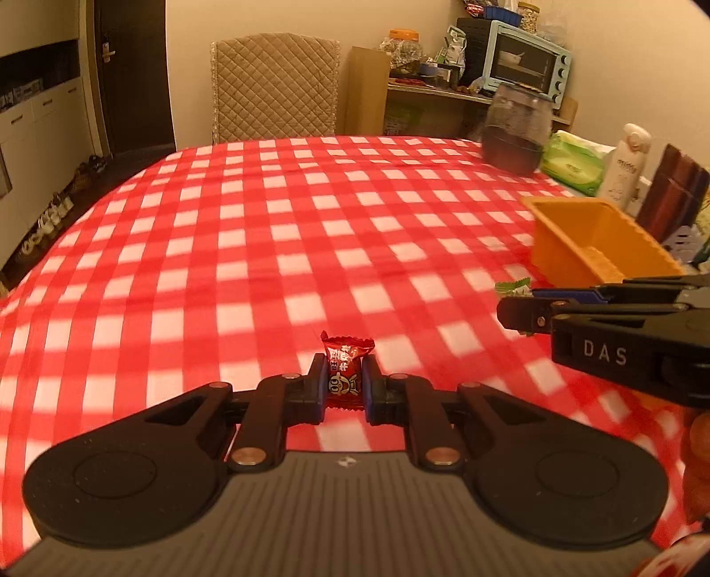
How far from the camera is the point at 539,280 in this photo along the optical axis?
0.300m

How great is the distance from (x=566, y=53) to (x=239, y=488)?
62.10 inches

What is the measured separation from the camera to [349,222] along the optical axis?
34.8 centimetres

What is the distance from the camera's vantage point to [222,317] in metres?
0.238

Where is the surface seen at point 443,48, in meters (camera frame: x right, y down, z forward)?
(0.401, -0.947, 1.070)

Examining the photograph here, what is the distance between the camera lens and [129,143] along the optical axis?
7.615ft

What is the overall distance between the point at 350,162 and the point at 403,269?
0.793 feet

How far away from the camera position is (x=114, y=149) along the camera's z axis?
2.311 metres

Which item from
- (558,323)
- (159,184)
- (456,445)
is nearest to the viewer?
(456,445)

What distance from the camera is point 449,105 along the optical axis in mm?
1276

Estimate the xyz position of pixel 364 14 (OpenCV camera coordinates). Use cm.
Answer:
(7.2, -102.5, 97.3)

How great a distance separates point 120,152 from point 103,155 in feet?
0.598

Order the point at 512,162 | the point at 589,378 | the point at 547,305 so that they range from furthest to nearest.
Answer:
the point at 512,162 > the point at 589,378 > the point at 547,305

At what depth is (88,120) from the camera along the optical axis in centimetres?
192.7

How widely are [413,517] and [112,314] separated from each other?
274mm

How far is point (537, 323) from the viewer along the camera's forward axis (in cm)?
15.3

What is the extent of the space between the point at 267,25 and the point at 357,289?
119.8 centimetres

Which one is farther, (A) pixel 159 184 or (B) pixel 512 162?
(B) pixel 512 162

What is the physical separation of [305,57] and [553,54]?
3.234 ft

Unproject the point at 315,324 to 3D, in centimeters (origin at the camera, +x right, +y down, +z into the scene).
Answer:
(-2.2, 3.2, 24.2)

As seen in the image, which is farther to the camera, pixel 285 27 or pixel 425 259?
pixel 285 27

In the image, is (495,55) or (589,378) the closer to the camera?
(589,378)

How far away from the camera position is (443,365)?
0.223 metres
